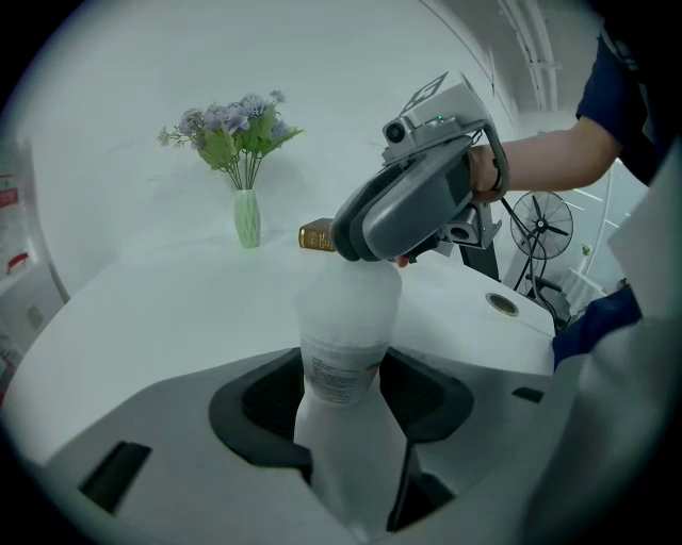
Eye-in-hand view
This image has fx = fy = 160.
I want the depth gap: how far behind pixel [476, 320] is pixel [441, 284] in cm? Tell me briefly.
by 8.2cm
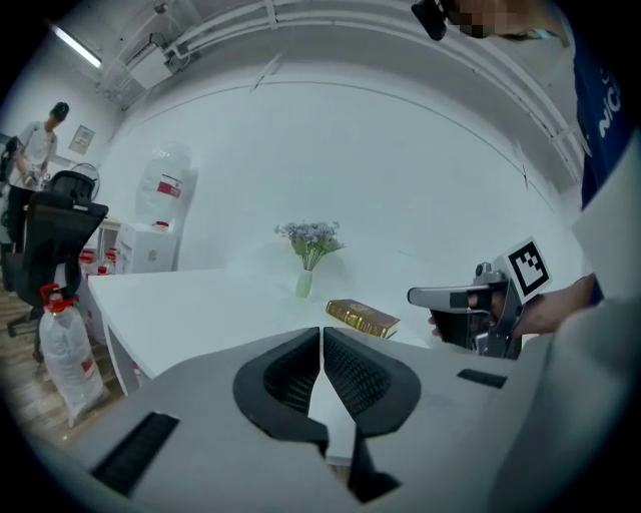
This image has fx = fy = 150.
I want the depth gap: how far behind pixel [371, 367] is pixel [283, 179] in cm? Tell me briefly.
by 69.0cm
